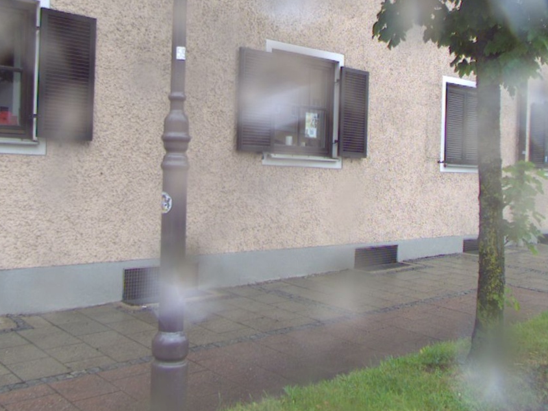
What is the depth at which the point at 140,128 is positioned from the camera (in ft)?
20.9

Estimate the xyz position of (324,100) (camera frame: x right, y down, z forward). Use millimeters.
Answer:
(670, -1348, 8610)

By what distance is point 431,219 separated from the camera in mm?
10032

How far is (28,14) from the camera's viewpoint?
5559 millimetres

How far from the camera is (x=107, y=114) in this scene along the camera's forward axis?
614 centimetres

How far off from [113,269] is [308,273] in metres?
2.76

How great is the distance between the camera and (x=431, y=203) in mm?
10008

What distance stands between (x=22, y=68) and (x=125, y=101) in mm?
1061

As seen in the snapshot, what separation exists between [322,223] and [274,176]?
3.30 ft

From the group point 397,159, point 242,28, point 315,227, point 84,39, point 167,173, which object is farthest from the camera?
point 397,159

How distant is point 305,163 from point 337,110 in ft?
3.02

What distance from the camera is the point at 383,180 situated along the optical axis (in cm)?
918

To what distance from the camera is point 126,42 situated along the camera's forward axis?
6212 millimetres

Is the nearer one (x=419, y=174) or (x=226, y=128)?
(x=226, y=128)

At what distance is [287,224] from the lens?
794 cm

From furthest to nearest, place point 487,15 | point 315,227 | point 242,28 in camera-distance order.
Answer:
point 315,227 > point 242,28 > point 487,15

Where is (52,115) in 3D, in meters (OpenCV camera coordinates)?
(-2.02, -0.79, 5.69)

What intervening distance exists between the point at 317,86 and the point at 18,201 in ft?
14.9

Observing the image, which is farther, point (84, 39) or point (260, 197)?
point (260, 197)

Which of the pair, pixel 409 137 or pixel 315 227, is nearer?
pixel 315 227

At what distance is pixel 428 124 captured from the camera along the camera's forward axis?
9.85 metres

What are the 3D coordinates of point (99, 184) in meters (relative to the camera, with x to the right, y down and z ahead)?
(-1.70, -0.20, 6.13)

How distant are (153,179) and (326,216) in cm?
266
